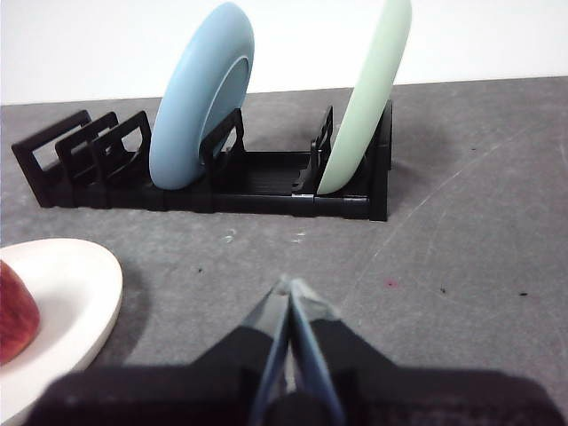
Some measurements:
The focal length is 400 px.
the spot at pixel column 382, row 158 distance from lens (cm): 36.4
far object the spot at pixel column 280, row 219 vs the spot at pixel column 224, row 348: spot at pixel column 280, row 219
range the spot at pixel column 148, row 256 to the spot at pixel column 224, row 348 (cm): 31.2
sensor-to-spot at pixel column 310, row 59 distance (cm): 74.7
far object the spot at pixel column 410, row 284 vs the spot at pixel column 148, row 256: spot at pixel column 148, row 256
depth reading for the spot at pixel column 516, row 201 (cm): 38.1
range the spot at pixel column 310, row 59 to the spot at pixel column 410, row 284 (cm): 55.9
